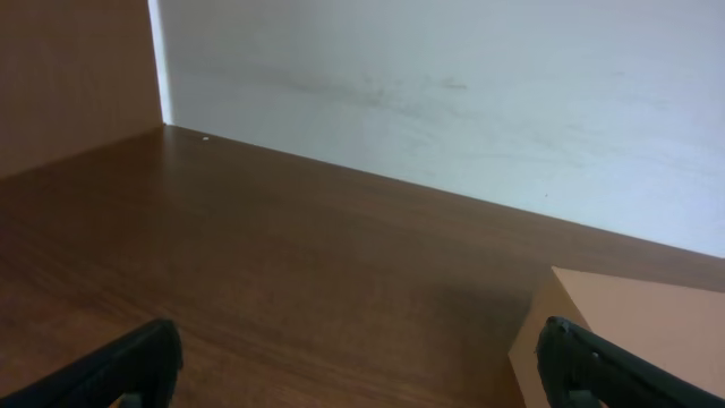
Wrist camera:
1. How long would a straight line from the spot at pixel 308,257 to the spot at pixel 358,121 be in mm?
299
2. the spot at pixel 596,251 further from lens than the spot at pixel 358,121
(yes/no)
no
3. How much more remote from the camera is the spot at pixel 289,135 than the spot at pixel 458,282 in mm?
271
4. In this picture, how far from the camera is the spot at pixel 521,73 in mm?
521
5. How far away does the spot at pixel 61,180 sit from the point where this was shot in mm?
482
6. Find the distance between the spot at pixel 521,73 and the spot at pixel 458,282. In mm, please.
321
